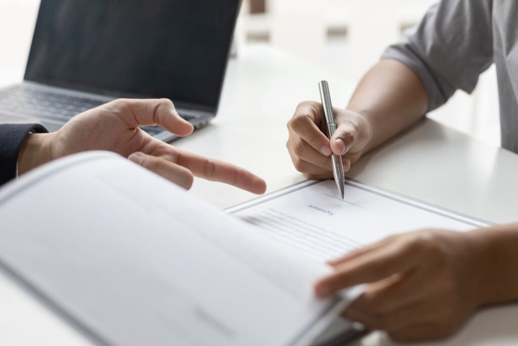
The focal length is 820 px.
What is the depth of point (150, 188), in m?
0.670
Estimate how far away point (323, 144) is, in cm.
86.6
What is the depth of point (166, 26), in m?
1.143
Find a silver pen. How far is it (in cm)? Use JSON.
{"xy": [330, 134], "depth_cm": 88.9}
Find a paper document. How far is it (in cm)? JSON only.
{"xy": [343, 219], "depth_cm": 77.7}
